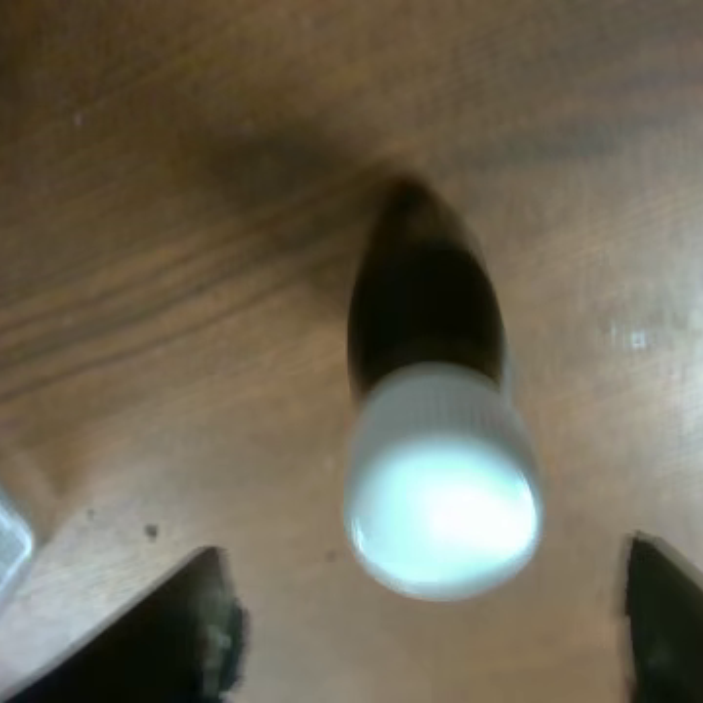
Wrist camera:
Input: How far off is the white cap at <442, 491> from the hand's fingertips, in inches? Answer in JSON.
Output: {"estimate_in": 0.7}
